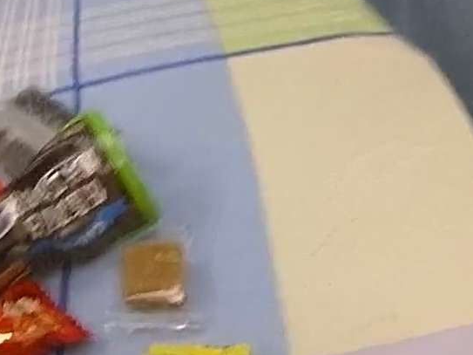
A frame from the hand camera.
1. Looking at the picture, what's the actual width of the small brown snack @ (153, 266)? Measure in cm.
About 2.2 centimeters
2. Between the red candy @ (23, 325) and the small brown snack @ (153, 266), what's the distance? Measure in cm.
About 5.0 centimeters
